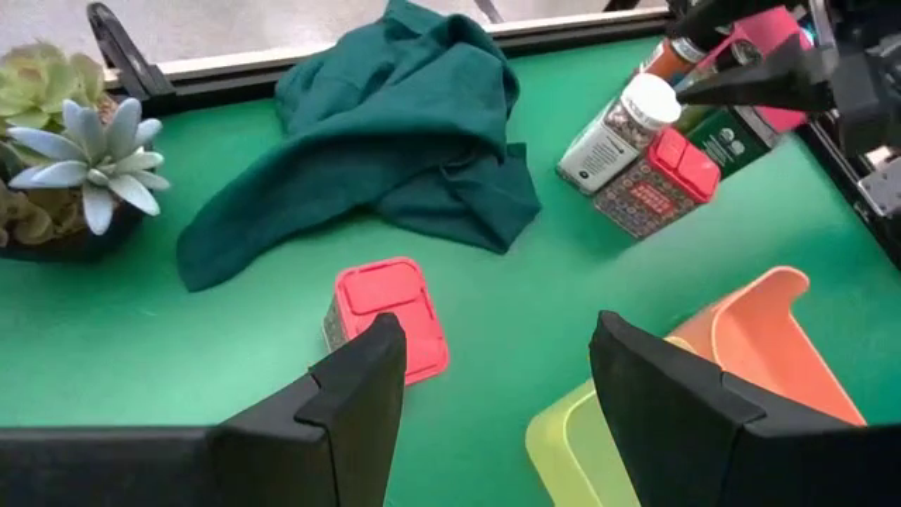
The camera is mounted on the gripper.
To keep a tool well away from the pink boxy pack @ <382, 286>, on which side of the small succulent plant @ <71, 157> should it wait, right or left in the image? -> Left.
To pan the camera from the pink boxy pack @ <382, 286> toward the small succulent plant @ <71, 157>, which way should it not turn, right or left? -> Right.
